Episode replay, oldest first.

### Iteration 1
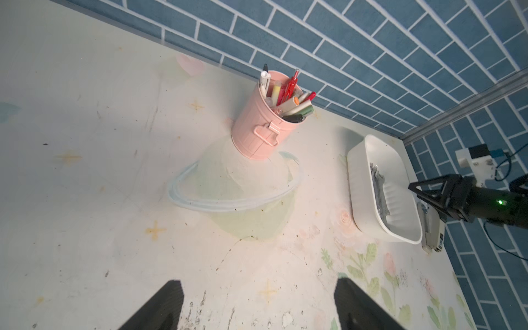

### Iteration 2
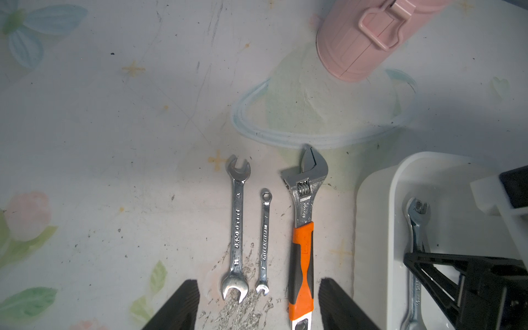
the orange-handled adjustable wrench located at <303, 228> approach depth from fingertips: 10.1 centimetres.
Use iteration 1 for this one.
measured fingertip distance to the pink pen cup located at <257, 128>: 23.2 centimetres.
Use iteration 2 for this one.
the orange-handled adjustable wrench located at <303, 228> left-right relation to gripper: Right.
